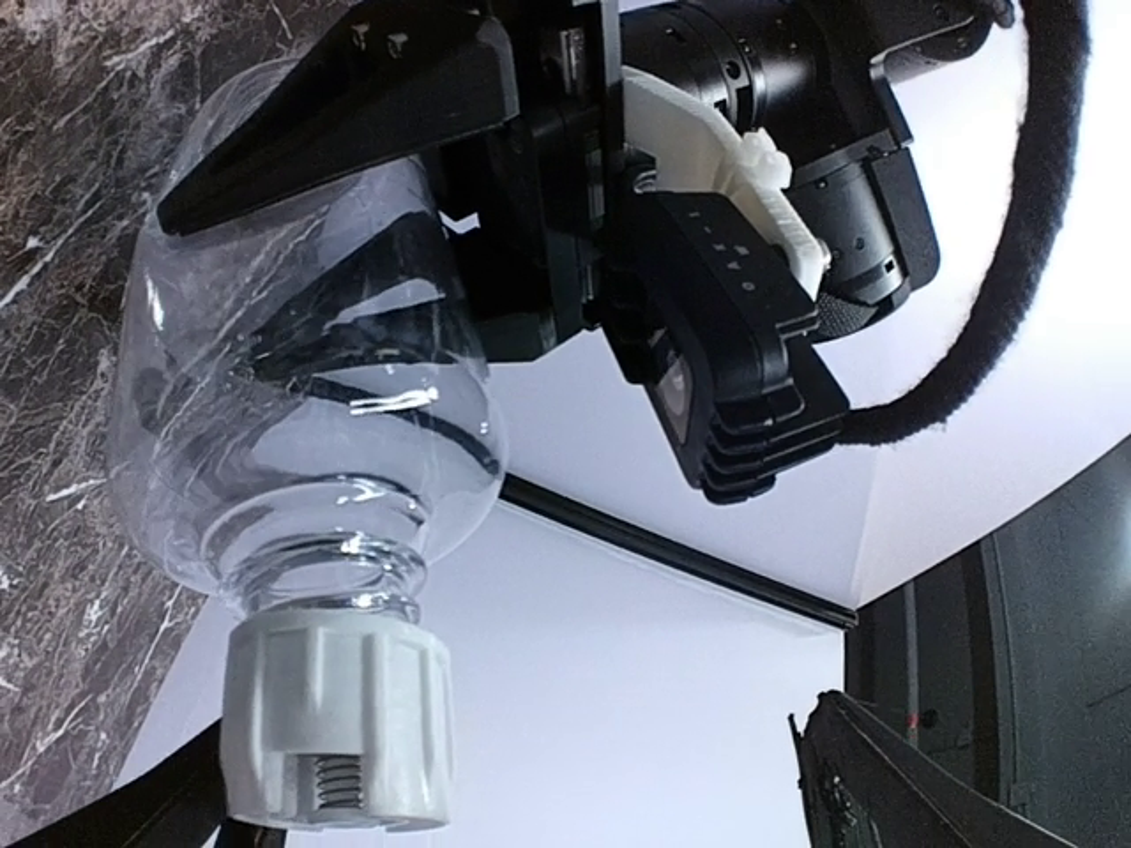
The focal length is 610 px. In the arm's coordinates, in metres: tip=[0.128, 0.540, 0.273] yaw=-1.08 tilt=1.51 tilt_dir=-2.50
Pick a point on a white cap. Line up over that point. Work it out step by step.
White cap: pixel (338, 725)
Spot straight below the gripper: (192, 592)
Error right in the picture ~ 0.013 m
Error up in the picture ~ 0.026 m (measured parallel to the ground, though from here the point appears below the landing spot)
Picture right, in the arm's axes = (cos(yaw), sin(yaw)) = (cos(-1.08), sin(-1.08)) = (0.471, -0.882)
Picture up, in the arm's axes = (-sin(yaw), cos(yaw)) = (0.882, 0.471)
Move = error right * picture right + error up * picture up = 0.013 * (0.471, -0.882) + 0.026 * (0.882, 0.471) = (0.029, 0.001) m
New position = tip + move = (0.128, 0.540) + (0.029, 0.001) = (0.157, 0.541) m
Distance to move = sqrt(0.029**2 + 0.001**2) = 0.029 m
Lined up to begin with (within 0.02 m)? 0.029 >= 0.02, so no
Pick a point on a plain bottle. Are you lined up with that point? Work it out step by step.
Plain bottle: pixel (299, 389)
Spot straight below the gripper: (192, 592)
Error right in the picture ~ 0.039 m
Error up in the picture ~ -0.007 m (measured parallel to the ground, though from here the point appears above the landing spot)
Picture right, in the arm's axes = (cos(yaw), sin(yaw)) = (cos(-1.08), sin(-1.08)) = (0.471, -0.882)
Picture up, in the arm's axes = (-sin(yaw), cos(yaw)) = (0.882, 0.471)
Move = error right * picture right + error up * picture up = 0.039 * (0.471, -0.882) + (-0.007) * (0.882, 0.471) = (0.012, -0.038) m
New position = tip + move = (0.128, 0.540) + (0.012, -0.038) = (0.140, 0.502) m
Distance to move = sqrt(0.012**2 + (-0.038)**2) = 0.040 m
Lined up (within 0.02 m)? 0.040 >= 0.02, so no
